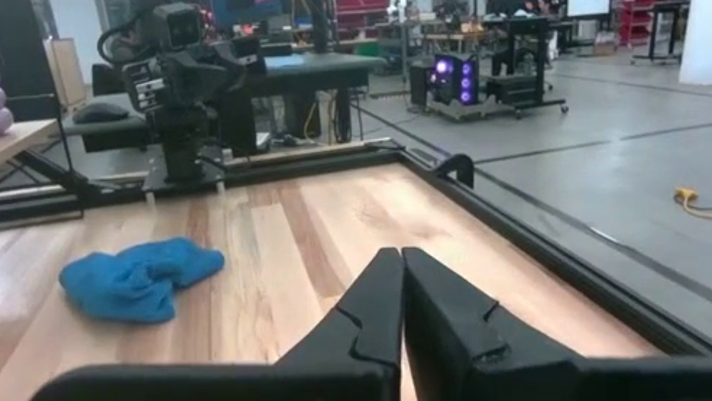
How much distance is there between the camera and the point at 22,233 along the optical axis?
25.48 inches

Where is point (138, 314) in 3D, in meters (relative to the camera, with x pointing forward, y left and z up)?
(0.417, 0.193, -0.101)

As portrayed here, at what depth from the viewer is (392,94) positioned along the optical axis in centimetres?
584.6

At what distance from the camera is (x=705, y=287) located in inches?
76.61

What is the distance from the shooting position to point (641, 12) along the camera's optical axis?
230.49 inches

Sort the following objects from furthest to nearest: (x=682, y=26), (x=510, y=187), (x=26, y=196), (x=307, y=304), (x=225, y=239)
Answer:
1. (x=682, y=26)
2. (x=510, y=187)
3. (x=26, y=196)
4. (x=225, y=239)
5. (x=307, y=304)

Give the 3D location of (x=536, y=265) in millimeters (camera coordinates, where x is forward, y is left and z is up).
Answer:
(480, -183, -66)

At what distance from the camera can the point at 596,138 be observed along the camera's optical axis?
3901 mm

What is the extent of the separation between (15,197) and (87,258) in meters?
0.37

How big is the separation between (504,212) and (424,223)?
0.10m

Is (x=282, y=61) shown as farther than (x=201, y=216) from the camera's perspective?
Yes

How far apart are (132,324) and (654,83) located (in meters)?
6.48

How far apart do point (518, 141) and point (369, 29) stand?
229.6cm

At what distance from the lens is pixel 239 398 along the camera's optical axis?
0.04 m

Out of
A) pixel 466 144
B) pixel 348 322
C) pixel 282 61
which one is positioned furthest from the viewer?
pixel 466 144

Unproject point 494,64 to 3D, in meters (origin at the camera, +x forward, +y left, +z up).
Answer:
(4.977, -1.480, 1.461)

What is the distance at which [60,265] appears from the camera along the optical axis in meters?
0.55

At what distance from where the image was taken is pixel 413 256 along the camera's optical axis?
9.9 cm

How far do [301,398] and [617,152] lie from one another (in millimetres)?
4110

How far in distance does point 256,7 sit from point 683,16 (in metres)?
6.75

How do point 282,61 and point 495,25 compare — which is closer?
point 282,61

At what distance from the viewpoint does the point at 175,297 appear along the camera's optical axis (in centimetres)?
46.8

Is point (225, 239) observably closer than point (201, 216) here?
Yes
